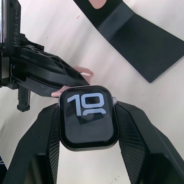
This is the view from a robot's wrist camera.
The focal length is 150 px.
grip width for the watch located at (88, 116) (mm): 33
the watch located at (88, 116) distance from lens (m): 0.091
